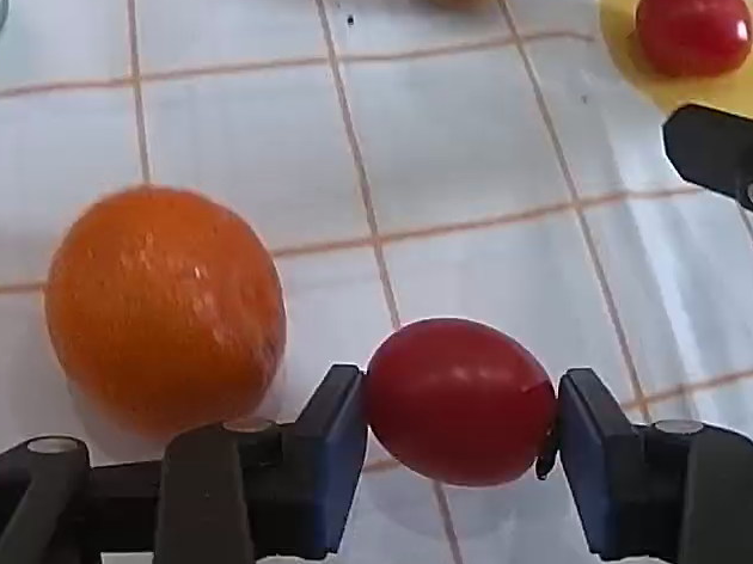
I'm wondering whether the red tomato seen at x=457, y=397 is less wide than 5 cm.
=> yes
